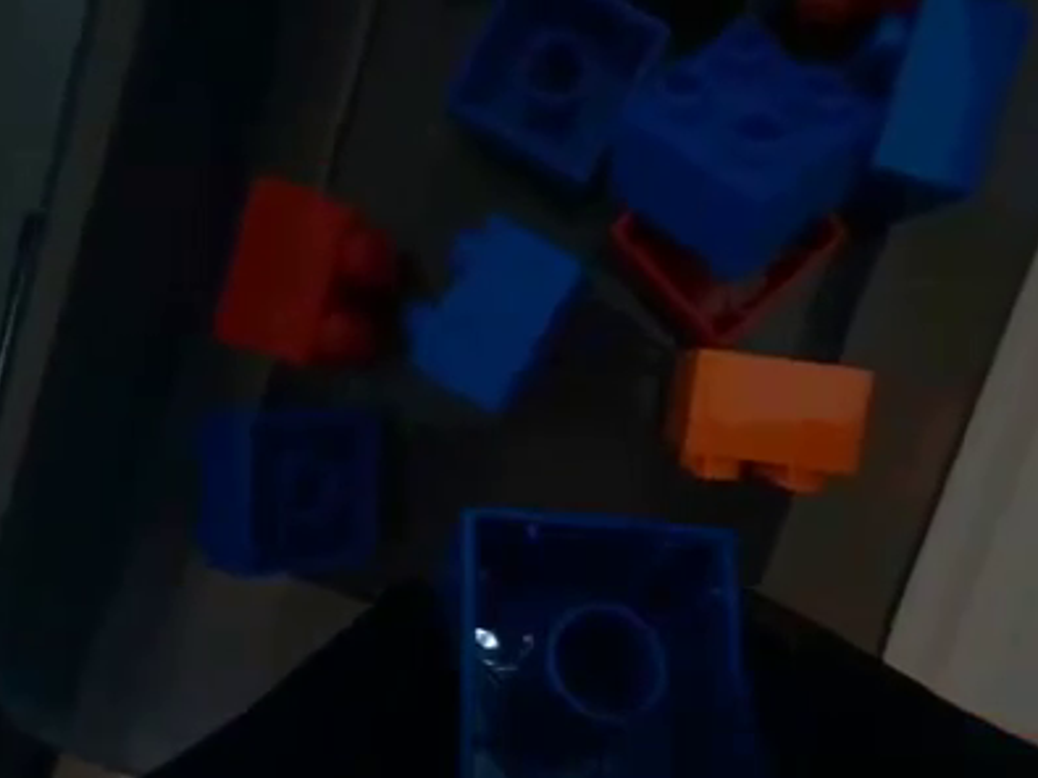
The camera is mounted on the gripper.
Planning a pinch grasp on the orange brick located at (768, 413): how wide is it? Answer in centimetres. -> about 2.0 cm
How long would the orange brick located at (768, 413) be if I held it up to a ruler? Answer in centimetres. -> about 3.4 cm
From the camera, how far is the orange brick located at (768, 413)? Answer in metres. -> about 0.150 m
